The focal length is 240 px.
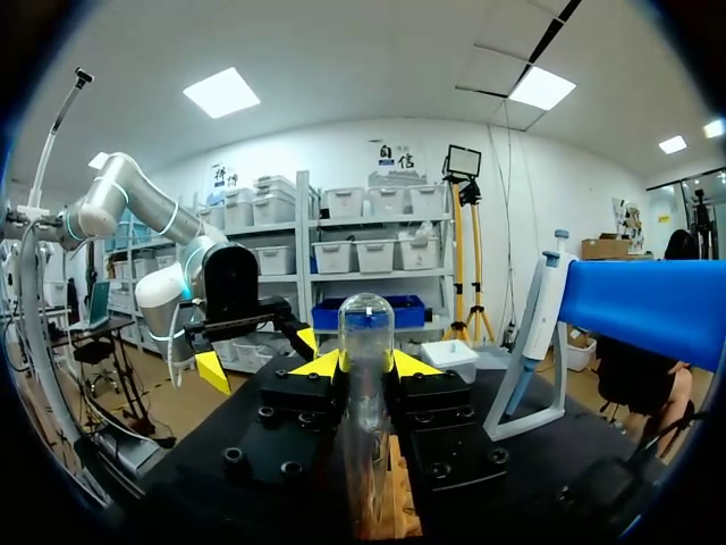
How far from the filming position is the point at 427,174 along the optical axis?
229.7 centimetres

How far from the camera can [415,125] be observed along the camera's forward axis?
2300mm

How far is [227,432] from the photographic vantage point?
11.13 inches

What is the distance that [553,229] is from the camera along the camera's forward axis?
7.357 ft

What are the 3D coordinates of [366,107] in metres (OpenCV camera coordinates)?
(-0.010, -1.634, 2.098)

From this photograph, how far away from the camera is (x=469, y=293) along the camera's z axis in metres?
2.211

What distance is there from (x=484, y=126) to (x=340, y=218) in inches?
83.63

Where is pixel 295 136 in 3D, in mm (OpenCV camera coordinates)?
(-822, -1454, 2353)

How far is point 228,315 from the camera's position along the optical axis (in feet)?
0.771

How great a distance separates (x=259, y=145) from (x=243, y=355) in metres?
2.293

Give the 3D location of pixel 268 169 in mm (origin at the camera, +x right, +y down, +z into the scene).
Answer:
(-1111, -1063, 2359)

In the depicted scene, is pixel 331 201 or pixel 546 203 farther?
pixel 546 203

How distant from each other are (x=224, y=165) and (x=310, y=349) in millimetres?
3069

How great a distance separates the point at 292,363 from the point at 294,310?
4.642 ft

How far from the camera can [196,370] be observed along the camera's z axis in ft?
5.960

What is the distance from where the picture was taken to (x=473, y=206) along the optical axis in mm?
1866

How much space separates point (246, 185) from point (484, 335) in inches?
120.49

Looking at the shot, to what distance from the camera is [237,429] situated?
297 mm

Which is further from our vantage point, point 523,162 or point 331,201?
point 523,162

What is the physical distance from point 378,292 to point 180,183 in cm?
303.0

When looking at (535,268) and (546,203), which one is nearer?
(535,268)

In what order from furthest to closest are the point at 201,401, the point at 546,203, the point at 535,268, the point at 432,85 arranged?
the point at 546,203 > the point at 432,85 > the point at 201,401 > the point at 535,268

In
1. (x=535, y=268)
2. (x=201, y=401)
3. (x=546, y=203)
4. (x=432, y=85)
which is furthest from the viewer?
(x=546, y=203)
